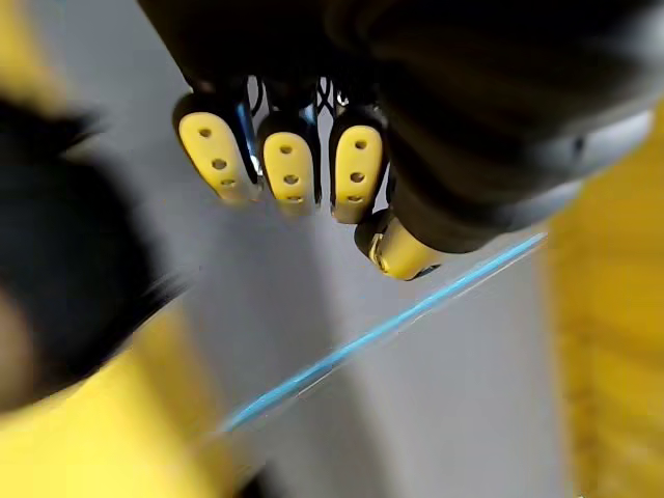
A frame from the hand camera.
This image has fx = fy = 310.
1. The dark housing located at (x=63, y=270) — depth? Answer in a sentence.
From the look of it, the dark housing located at (x=63, y=270) is 7 inches from the camera.
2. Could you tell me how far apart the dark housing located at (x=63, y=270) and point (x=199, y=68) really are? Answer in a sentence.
The estimated distance from point (x=199, y=68) to the dark housing located at (x=63, y=270) is 7 inches.
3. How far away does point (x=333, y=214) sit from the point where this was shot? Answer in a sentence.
The camera is separated from point (x=333, y=214) by 5 inches.
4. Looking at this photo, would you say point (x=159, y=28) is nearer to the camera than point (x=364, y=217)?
yep
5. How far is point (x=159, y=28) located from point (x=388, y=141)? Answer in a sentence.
Point (x=159, y=28) and point (x=388, y=141) sit about 2 inches from each other.
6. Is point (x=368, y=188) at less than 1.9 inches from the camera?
nope
